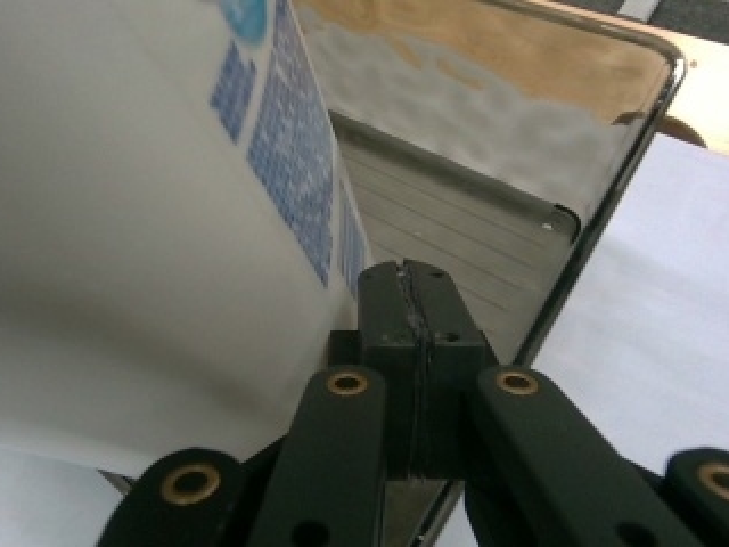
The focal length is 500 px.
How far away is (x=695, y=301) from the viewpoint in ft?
0.559

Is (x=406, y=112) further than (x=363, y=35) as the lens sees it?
Yes

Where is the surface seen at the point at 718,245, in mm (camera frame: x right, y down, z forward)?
(128, -10, 180)

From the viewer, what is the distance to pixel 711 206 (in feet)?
0.614

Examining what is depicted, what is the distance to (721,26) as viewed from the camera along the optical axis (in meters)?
1.096

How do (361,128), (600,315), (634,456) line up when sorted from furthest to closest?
(361,128) → (600,315) → (634,456)

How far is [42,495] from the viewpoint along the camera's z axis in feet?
0.532

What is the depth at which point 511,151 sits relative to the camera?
185 millimetres

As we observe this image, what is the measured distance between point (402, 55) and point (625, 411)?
0.141 metres

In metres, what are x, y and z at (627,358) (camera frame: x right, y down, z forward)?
(0.087, 0.028, 0.164)

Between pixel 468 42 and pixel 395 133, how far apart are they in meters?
0.062

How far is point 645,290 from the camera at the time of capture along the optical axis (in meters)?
0.174

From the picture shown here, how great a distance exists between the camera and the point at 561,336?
170 mm

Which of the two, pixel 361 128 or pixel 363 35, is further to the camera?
pixel 361 128

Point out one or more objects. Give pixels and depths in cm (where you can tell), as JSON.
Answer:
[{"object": "thin basket wall", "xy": [511, 137], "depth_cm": 17.9}, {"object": "white bottle", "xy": [103, 206]}]

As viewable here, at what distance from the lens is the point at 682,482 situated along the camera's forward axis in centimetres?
5.6

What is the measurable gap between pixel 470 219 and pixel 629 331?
2.68 inches

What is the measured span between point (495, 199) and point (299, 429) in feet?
0.507
